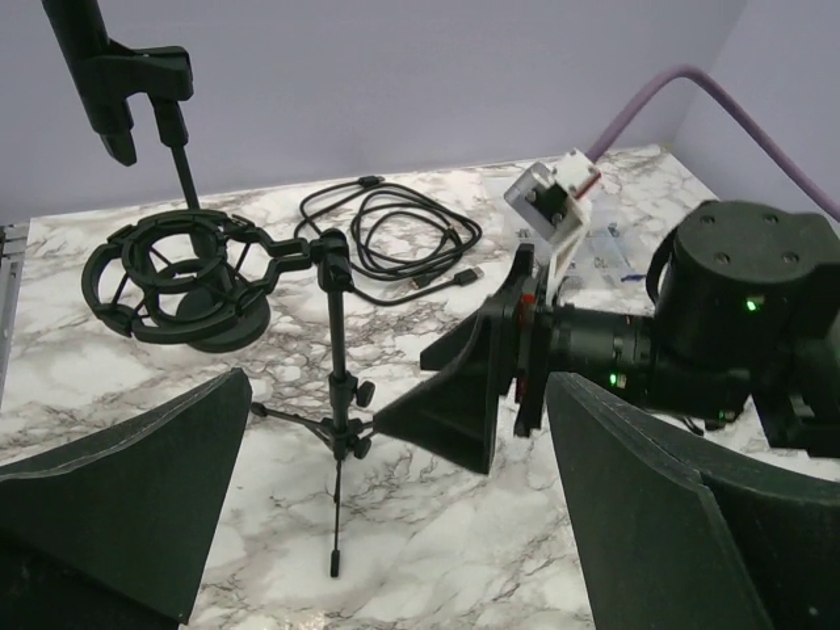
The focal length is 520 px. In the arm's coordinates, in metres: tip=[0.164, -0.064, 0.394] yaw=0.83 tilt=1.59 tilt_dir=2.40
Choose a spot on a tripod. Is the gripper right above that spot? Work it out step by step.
Tripod: at (335, 395)
Going straight down, the gripper lands: below the image
Error right in the image ≈ -0.039 m
Error up in the image ≈ 0.145 m
Image right, in the arm's axes = (cos(yaw), sin(yaw)) = (cos(0.83), sin(0.83)) = (0.675, 0.738)
Image up, in the arm's axes = (-sin(yaw), cos(yaw)) = (-0.738, 0.675)
Move = error right · image right + error up · image up = -0.039 · (0.675, 0.738) + 0.145 · (-0.738, 0.675) = (-0.133, 0.069) m
Goal = tip + move = (0.164, -0.064) + (-0.133, 0.069) = (0.031, 0.005) m
Distance to move = √((-0.133)² + 0.069²) = 0.150 m
Lined up (within 0.02 m)? 0.150 ≥ 0.02, so no
